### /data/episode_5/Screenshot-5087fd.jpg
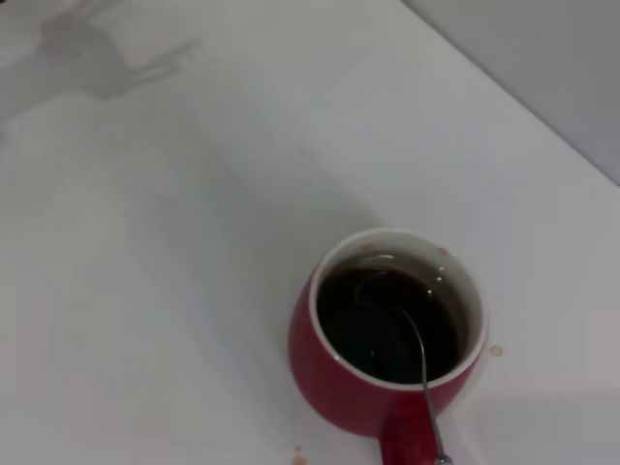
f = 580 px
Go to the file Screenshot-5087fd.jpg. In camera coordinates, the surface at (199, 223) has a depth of 36.9 cm.
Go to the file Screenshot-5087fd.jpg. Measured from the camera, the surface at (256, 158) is 39.7 cm away.
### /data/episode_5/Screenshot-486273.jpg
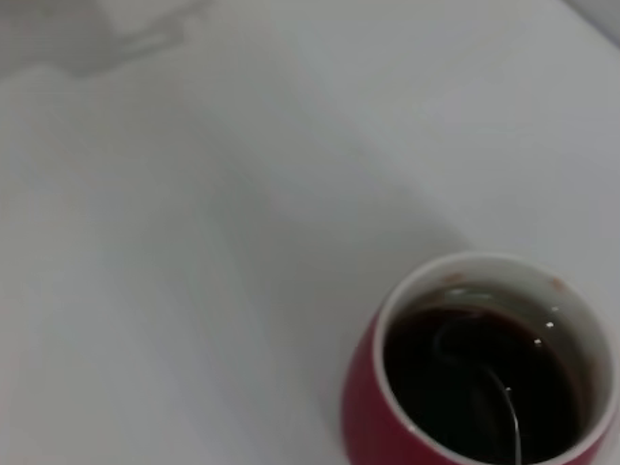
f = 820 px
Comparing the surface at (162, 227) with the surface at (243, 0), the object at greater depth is the surface at (243, 0).
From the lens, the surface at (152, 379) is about 34.2 cm away.
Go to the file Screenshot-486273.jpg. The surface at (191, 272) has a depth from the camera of 36.9 cm.
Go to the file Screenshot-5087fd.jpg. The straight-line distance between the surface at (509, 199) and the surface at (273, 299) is 17.7 cm.
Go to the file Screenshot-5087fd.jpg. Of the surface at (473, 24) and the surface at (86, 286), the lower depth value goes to the surface at (86, 286).
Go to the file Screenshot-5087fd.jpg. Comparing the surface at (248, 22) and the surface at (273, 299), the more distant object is the surface at (248, 22).
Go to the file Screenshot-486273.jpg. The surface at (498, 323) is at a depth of 30.5 cm.
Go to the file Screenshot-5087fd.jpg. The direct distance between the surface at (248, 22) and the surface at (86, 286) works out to 24.2 cm.
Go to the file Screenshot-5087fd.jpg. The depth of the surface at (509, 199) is 40.1 cm.
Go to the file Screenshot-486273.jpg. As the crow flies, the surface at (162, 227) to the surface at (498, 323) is 16.1 cm.
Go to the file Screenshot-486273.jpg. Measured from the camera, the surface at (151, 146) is 40.5 cm away.
